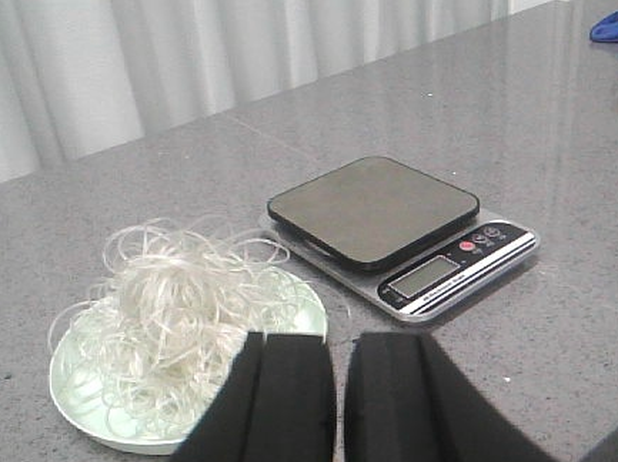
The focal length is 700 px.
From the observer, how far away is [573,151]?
0.703m

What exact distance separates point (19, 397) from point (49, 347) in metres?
0.050

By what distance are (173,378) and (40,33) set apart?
51.5 cm

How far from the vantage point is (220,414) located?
0.090 metres

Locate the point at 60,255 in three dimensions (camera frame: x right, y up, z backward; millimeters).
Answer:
(-221, -22, -640)

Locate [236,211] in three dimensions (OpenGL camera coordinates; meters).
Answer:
(-0.069, 0.019, -0.673)

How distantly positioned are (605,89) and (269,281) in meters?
0.550

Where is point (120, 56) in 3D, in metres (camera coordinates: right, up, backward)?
(-0.216, 0.201, -0.815)

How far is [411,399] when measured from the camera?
97mm

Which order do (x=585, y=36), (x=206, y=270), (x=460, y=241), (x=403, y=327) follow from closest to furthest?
(x=206, y=270) → (x=403, y=327) → (x=460, y=241) → (x=585, y=36)

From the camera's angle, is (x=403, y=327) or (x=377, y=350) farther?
(x=403, y=327)

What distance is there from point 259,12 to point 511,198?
45.8 centimetres

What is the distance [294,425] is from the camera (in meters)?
0.089

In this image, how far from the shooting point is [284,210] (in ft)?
1.914

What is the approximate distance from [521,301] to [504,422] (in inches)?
17.32

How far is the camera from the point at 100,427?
1.389 ft

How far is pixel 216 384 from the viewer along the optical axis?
1.402 ft

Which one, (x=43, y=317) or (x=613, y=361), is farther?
(x=43, y=317)

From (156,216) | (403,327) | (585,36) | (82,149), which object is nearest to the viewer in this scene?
(403,327)

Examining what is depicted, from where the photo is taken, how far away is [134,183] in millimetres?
756

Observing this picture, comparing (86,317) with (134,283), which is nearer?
(134,283)

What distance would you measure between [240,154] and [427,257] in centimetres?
33.2

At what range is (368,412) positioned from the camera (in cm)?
9.4
